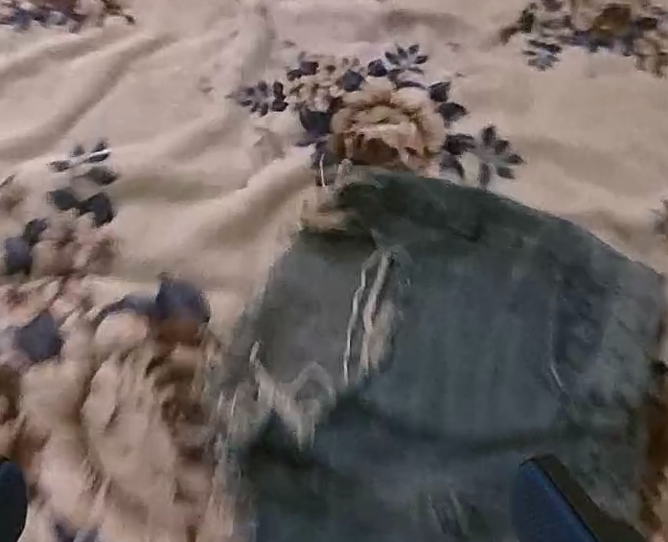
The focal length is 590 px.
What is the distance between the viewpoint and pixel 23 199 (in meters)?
0.439

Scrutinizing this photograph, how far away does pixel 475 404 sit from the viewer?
0.412 metres

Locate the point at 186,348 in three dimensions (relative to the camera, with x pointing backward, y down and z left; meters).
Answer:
(-0.419, 0.057, 0.108)

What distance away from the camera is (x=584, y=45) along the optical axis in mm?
531

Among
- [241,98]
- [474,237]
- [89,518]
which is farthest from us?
[241,98]

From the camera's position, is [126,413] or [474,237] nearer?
[126,413]

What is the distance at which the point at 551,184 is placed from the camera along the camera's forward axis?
0.480m

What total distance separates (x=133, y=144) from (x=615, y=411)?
444mm

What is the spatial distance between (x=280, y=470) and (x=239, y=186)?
22.2 cm

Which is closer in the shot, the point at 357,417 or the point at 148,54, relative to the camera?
the point at 357,417

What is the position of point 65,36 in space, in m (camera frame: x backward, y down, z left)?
(-0.492, -0.229, 0.253)

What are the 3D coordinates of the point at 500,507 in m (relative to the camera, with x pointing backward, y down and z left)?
(-0.393, 0.170, -0.125)

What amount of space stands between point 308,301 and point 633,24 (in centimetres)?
47.3

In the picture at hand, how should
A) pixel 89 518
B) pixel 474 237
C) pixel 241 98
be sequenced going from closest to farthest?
pixel 89 518 < pixel 474 237 < pixel 241 98

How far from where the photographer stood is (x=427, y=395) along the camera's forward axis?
0.412 m

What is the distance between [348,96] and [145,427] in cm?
31.6

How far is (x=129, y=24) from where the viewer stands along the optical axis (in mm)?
500

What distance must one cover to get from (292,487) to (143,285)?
188 mm

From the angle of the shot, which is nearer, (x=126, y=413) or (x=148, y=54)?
(x=126, y=413)

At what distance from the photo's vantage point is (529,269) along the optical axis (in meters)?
0.443

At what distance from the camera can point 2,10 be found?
1.640 feet

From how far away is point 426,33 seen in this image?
20.37 inches

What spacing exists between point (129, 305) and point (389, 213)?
20.8 cm
